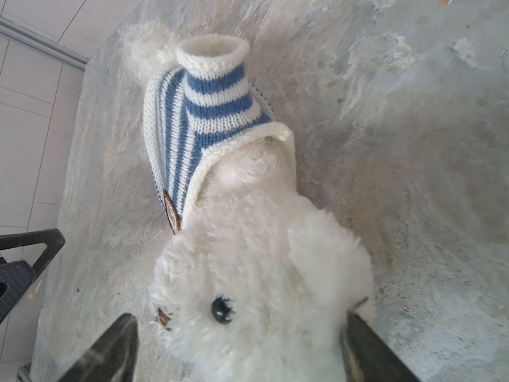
### From the gripper's perspective, how far above or below its aim is the fluffy white plush teddy bear? Use cm. Return JSON. Positive means up.
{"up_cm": 0.3}

### Does the end effector need a leftward or rightward shift to align with the fluffy white plush teddy bear? Return JSON.
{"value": "right"}

### quick check: the brown badge left or right of the tool tip
Return JSON.
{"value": "left"}

### In a straight line, how far is the small blue-and-white striped knitted shirt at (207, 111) from the fingertips? Use cm. Return JSON.
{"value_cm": 10.2}

### By how much should the gripper move forward to bring its tips level with the fluffy white plush teddy bear? Use cm. Return JSON.
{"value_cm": 2.2}

